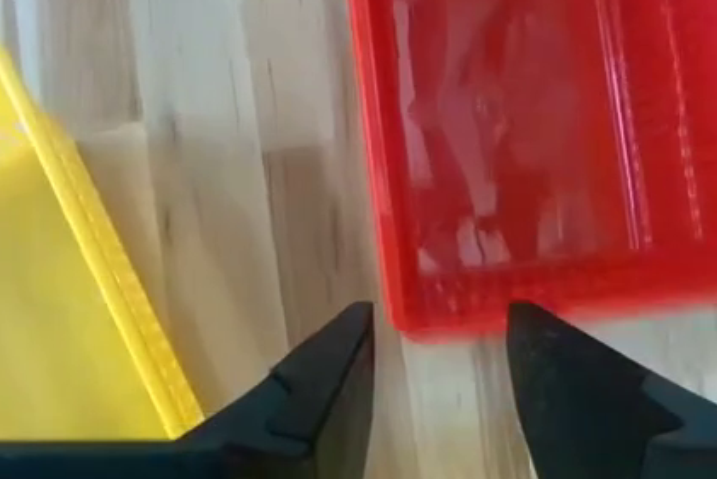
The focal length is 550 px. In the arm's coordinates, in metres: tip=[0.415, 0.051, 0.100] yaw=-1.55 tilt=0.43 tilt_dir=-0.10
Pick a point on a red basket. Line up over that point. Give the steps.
Red basket: at (573, 195)
Going straight down, the gripper lands at: (410, 303)
Offset right in the image ~ 0.067 m
Offset up in the image ~ 0.044 m
Image right, in the arm's axes = (cos(yaw), sin(yaw)) = (cos(-1.55), sin(-1.55)) = (0.021, -1.000)
Image up, in the arm's axes = (-sin(yaw), cos(yaw)) = (1.000, 0.021)
Move = offset right * image right + offset up * image up = 0.067 * (0.021, -1.000) + 0.044 * (1.000, 0.021) = (0.045, -0.066) m
Goal = tip + move = (0.415, 0.051) + (0.045, -0.066) = (0.460, -0.015) m
Length of the move = sqrt(0.045**2 + (-0.066)**2) = 0.080 m
Lined up already (within 0.02 m)? 0.080 >= 0.02, so no
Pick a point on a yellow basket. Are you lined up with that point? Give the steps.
Yellow basket: at (9, 348)
Going straight down, the gripper lands at: (410, 303)
Offset right in the image ~ -0.154 m
Offset up in the image ~ -0.016 m
Image right, in the arm's axes = (cos(yaw), sin(yaw)) = (cos(-1.55), sin(-1.55)) = (0.021, -1.000)
Image up, in the arm's axes = (-sin(yaw), cos(yaw)) = (1.000, 0.021)
Move = offset right * image right + offset up * image up = -0.154 * (0.021, -1.000) + (-0.016) * (1.000, 0.021) = (-0.019, 0.154) m
Goal = tip + move = (0.415, 0.051) + (-0.019, 0.154) = (0.396, 0.205) m
Length of the move = sqrt((-0.019)**2 + 0.154**2) = 0.155 m
Lined up (within 0.02 m)? 0.155 >= 0.02, so no
